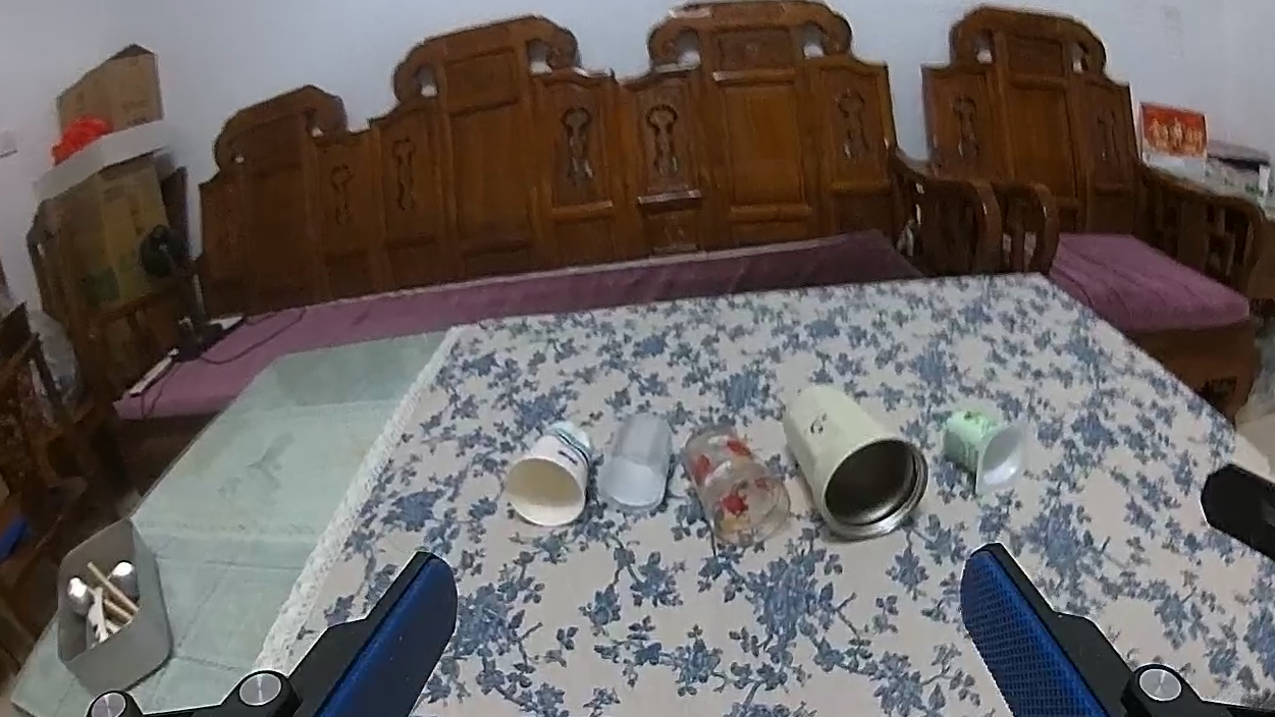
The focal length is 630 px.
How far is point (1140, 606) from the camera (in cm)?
37.0
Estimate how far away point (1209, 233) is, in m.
1.214
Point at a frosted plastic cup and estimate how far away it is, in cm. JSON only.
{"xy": [634, 474], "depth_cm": 52.7}
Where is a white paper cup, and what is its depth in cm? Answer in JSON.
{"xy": [548, 483], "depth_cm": 51.7}
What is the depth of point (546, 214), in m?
1.545
